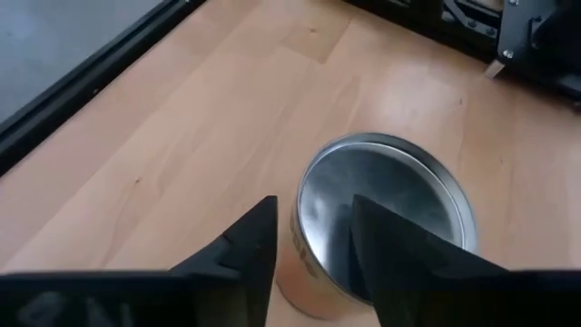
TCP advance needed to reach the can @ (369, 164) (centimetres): 3.1
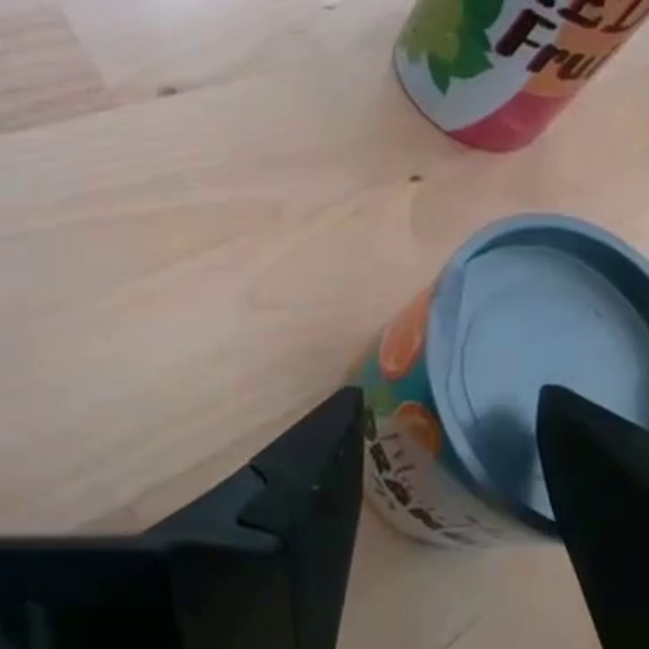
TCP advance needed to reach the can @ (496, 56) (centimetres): 9.0
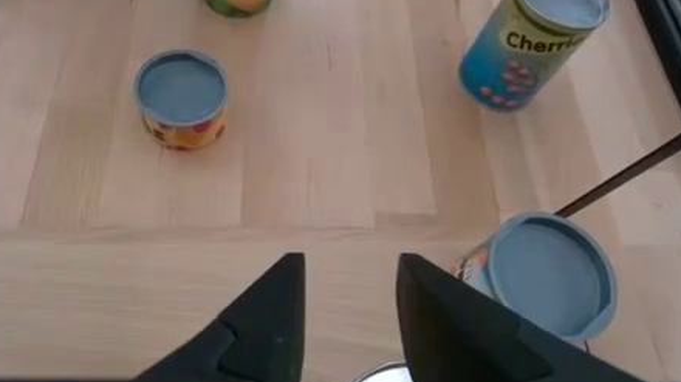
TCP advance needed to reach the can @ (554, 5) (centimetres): 26.3
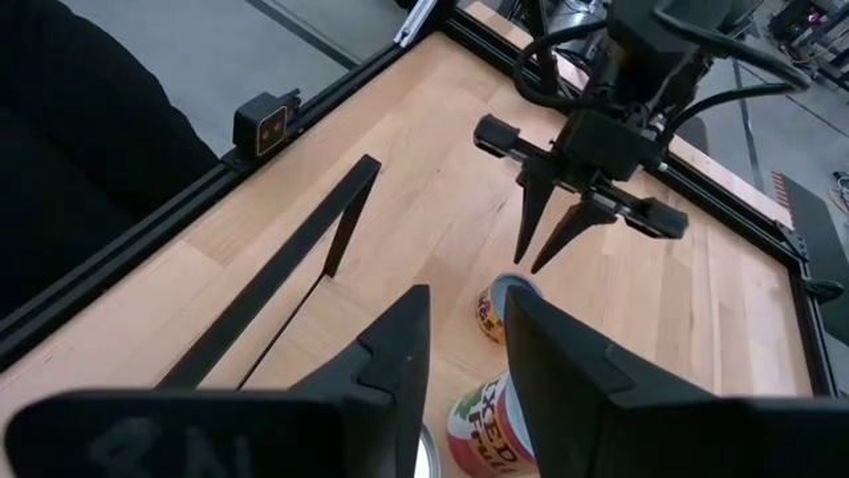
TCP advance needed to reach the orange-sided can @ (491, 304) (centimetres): 26.3
